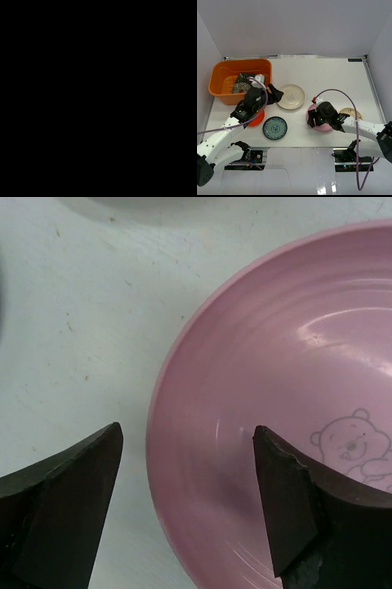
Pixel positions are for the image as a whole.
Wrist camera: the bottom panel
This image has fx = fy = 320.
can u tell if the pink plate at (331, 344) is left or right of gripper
Right.
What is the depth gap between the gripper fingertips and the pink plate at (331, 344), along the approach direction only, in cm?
3.7 centimeters.
